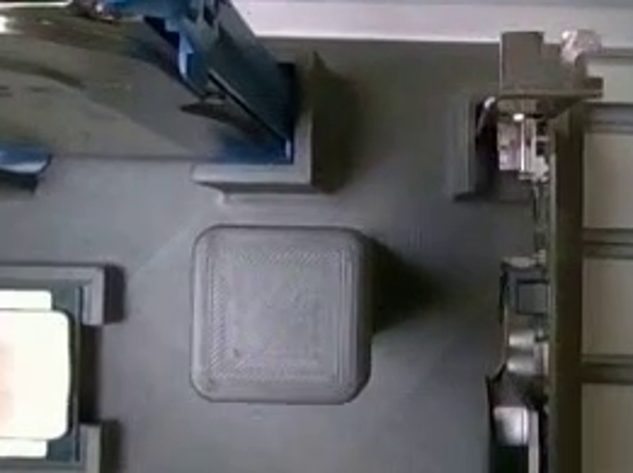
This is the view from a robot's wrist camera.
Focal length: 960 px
**Question:** If a cloth were dragged sideways across the view toward the left, which would be the final one it met, the square processor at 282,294 or the processor chip at 1,372?
**Answer:** The processor chip.

**Question:** If a photographer sorted just the square processor and the processor chip at 1,372 into near and far layers, would the square processor go in the foreground or the background?
**Answer:** The foreground.

**Question:** If a depth map placed the processor chip at 1,372 at the distance where the square processor really is, would the mapped distance for the processor chip at 1,372 be too high or too low?
**Answer:** Too low.

**Question:** Looking from the camera, where would a wedge on the square processor stop it from drifting sideways into the processor chip at 1,372, right or left?
**Answer:** Left.

